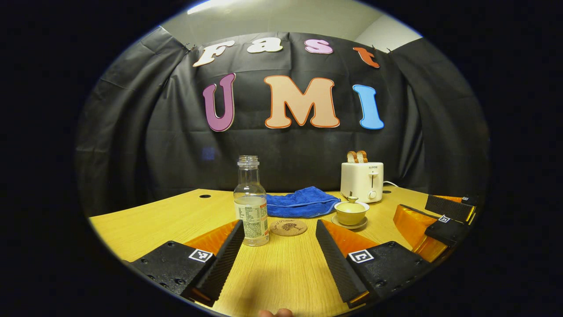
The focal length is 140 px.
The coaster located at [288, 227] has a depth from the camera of 310 millimeters.
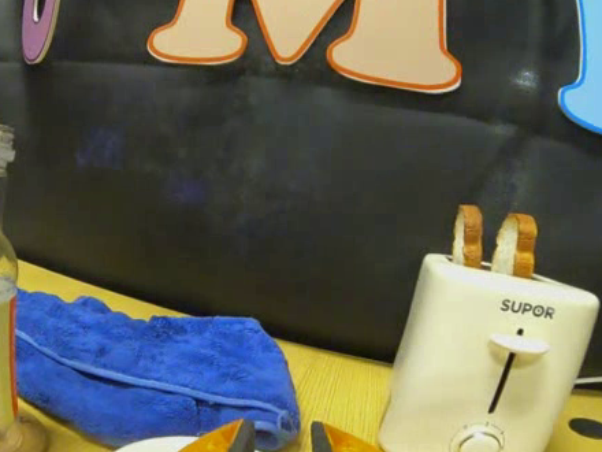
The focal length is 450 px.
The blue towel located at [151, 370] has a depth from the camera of 300 millimeters.
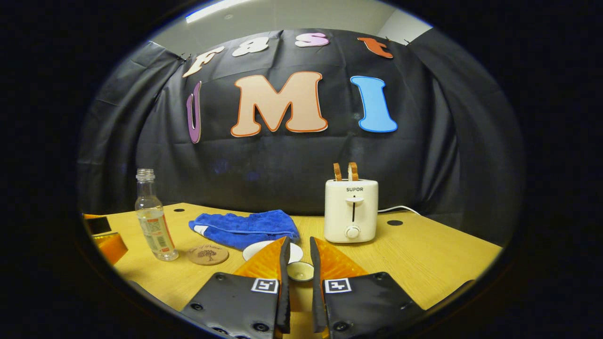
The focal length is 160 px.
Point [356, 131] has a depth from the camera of 523 millimeters.
